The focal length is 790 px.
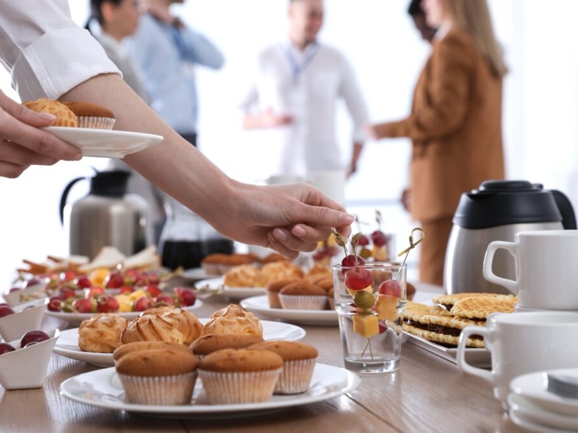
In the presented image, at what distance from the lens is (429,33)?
15.4 feet

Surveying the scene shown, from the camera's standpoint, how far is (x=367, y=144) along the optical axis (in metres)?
6.84

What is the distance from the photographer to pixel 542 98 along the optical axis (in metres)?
6.76

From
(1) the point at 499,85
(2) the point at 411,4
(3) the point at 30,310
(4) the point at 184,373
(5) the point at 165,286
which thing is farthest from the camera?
(2) the point at 411,4

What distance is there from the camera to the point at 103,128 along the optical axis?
40.1 inches

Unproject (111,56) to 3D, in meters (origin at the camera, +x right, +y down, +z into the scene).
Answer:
(-0.83, -0.75, 3.69)

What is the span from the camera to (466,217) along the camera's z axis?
4.64 ft

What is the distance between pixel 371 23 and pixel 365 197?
1474 millimetres

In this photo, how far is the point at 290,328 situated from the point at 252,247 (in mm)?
1356

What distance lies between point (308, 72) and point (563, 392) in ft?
13.8

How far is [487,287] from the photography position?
4.61 feet

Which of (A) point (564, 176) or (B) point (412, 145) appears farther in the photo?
(A) point (564, 176)

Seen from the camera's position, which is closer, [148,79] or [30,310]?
[30,310]

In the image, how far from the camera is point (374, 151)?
6.85 meters

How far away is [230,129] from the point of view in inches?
246

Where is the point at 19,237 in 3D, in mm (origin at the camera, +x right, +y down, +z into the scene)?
(-1915, 146, 5609)

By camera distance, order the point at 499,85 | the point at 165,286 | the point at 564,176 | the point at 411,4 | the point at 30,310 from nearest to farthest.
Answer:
the point at 30,310
the point at 165,286
the point at 499,85
the point at 411,4
the point at 564,176

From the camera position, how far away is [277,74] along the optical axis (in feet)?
15.4

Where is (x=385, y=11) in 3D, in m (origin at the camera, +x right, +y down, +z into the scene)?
(0.80, -1.72, 6.67)

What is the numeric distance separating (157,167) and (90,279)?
63 cm

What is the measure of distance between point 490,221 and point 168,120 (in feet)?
10.5

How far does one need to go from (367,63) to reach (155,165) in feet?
18.9

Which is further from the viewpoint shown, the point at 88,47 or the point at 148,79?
the point at 148,79
